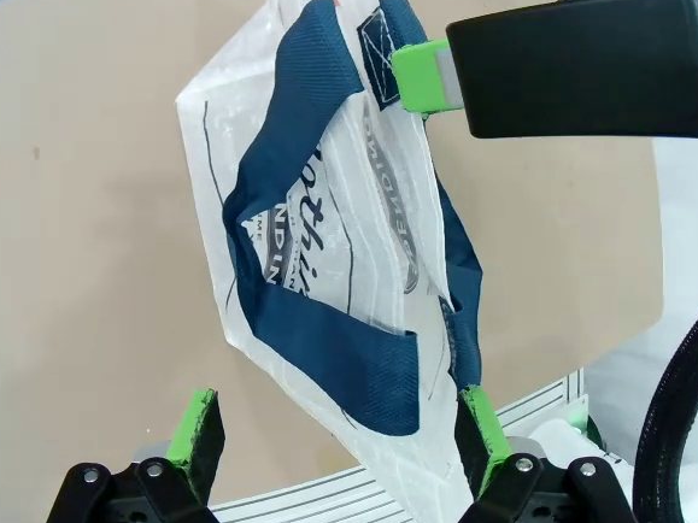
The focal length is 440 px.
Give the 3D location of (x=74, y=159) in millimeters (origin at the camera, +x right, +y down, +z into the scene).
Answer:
(-254, -95, 343)

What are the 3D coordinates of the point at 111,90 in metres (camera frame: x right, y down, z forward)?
(-0.222, -0.161, 0.348)

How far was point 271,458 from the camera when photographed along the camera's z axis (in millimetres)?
441

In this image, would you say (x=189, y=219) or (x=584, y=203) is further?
(x=584, y=203)

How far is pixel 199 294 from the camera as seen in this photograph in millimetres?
398

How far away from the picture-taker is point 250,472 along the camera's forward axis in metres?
0.434

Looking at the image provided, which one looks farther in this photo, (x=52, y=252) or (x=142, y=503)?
(x=52, y=252)

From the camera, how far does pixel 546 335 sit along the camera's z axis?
543mm

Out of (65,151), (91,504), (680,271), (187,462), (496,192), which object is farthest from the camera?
(680,271)

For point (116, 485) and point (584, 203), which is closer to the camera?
point (116, 485)

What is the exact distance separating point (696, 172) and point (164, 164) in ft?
2.957

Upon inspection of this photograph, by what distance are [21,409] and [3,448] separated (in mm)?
63

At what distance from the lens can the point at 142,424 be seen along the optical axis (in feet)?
1.275

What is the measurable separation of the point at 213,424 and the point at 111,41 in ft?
1.265

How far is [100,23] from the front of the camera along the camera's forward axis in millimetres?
333

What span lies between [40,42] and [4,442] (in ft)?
1.362

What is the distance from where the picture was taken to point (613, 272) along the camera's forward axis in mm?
581

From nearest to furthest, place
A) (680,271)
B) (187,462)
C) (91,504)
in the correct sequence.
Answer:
(91,504), (187,462), (680,271)

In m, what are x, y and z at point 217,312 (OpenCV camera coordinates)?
(-0.126, 0.049, 0.406)

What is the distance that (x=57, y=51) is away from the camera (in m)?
0.321

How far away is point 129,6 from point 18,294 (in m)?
0.300

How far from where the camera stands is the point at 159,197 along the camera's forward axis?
0.377 metres
